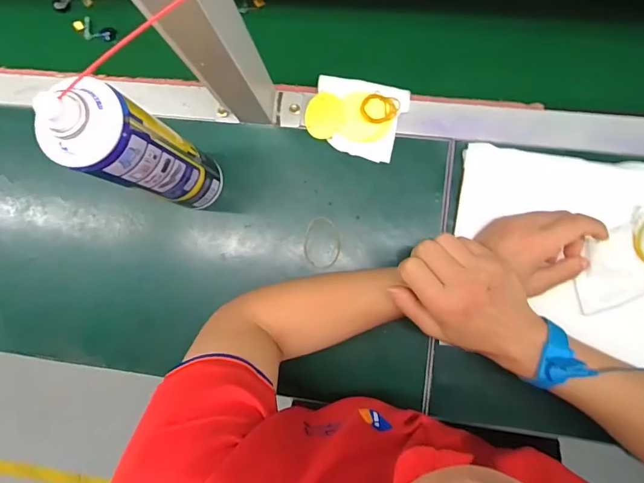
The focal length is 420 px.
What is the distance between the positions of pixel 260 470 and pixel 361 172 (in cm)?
32.0

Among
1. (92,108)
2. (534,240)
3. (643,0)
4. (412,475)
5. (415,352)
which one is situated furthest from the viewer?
(643,0)

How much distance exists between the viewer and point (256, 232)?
0.478 m

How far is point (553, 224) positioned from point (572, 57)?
43.8 centimetres

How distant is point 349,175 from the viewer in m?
0.465

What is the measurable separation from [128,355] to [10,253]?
0.660ft

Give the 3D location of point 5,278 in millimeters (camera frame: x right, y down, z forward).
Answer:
(-389, 46, 511)

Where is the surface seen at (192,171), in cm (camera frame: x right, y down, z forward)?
(-12.5, -6.8, 40.3)

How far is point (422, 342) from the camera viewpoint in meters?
0.442

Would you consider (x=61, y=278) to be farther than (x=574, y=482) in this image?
Yes

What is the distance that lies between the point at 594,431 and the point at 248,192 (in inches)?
17.29

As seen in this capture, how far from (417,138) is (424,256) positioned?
0.165 m

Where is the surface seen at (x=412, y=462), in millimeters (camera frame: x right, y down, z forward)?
(48, 117, 219)

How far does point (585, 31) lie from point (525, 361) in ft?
1.792

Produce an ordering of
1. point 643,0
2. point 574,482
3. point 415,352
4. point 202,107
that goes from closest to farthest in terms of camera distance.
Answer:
point 574,482
point 415,352
point 202,107
point 643,0

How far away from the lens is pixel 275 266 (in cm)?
47.3

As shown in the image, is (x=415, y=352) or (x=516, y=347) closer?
(x=516, y=347)

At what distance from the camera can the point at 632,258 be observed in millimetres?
409

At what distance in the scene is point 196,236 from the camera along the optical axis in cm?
48.3

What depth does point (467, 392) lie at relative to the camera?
0.478 meters

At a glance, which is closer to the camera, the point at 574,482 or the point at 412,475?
the point at 412,475

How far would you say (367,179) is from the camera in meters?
0.463

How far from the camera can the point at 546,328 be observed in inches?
14.25
